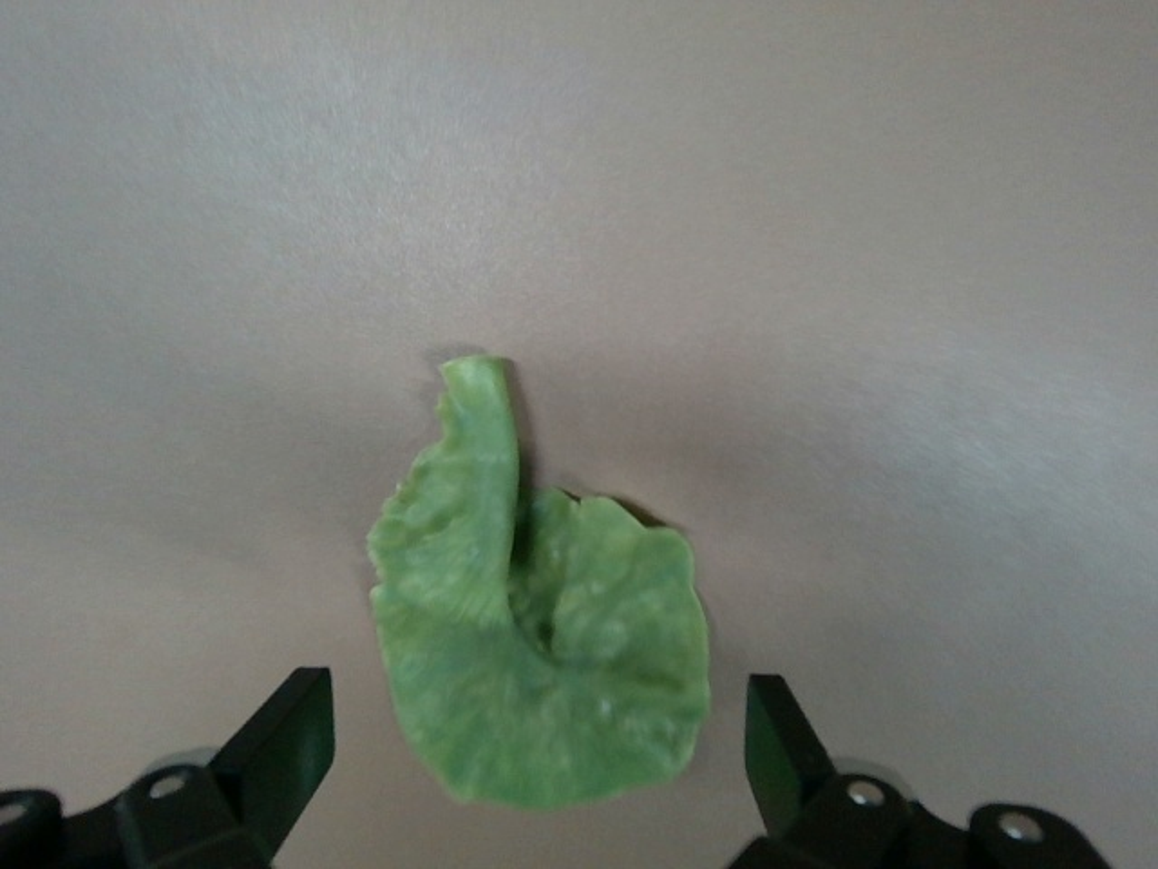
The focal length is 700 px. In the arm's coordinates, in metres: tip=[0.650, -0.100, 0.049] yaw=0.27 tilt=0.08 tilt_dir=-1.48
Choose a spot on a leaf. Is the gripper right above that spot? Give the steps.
Leaf: pixel (540, 616)
Where the gripper would land: (553, 620)
Error right in the image ≈ -0.004 m
Error up in the image ≈ 0.000 m
Image right, in the arm's axes = (cos(yaw), sin(yaw)) = (cos(0.27), sin(0.27)) = (0.964, 0.267)
Image up, in the arm's axes = (-sin(yaw), cos(yaw)) = (-0.267, 0.964)
Move = error right × image right + error up × image up = -0.004 × (0.964, 0.267) + 0.000 × (-0.267, 0.964) = (-0.004, -0.001) m
Target = tip + move = (0.650, -0.100) + (-0.004, -0.001) = (0.646, -0.101) m
Distance to move = √((-0.004)² + (-0.001)²) = 0.004 m
Lined up (within 0.02 m)? 0.004 < 0.02, so yes
